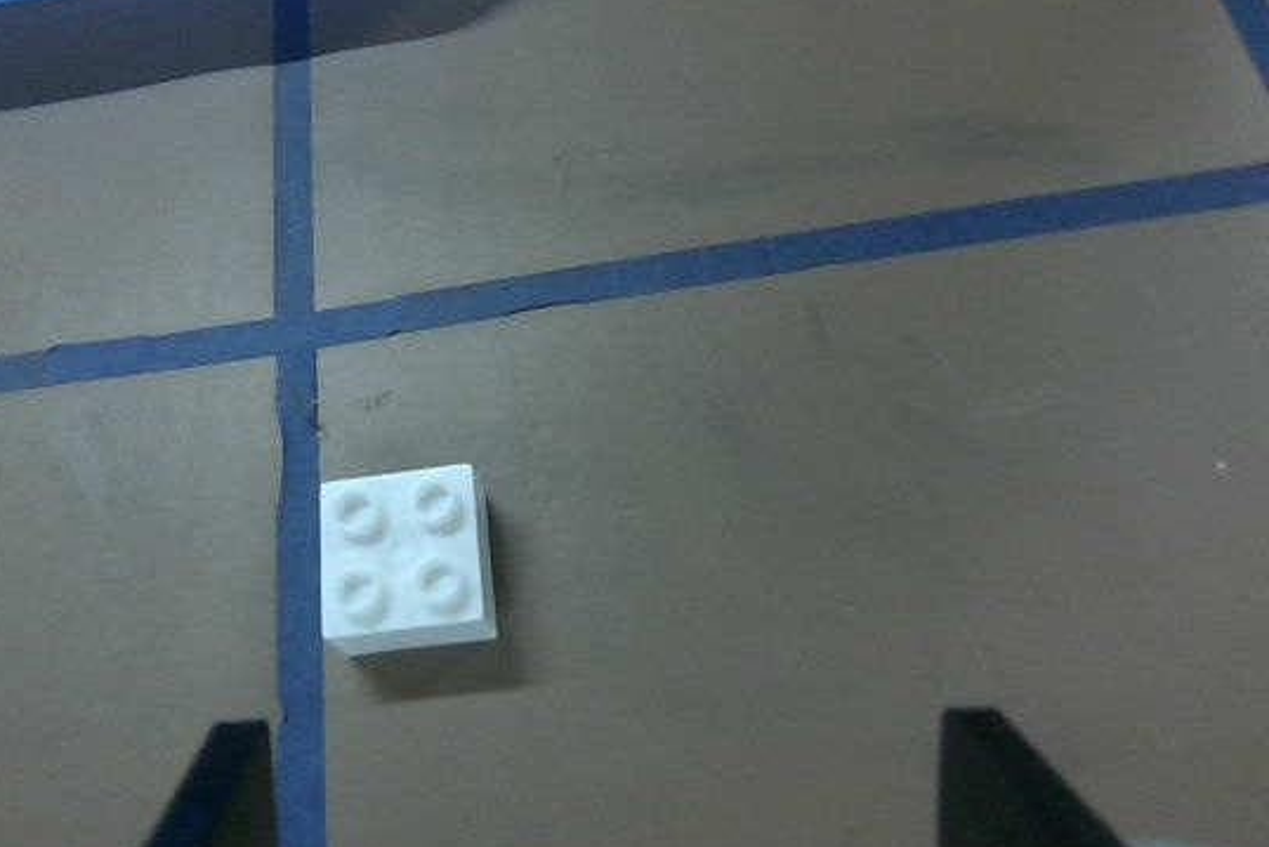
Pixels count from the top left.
> i need the depth for the block
Answer in centimetres. Return JSON.
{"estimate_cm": 21.3}
> the block broader than 6.1 centimeters
Return JSON.
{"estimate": false}
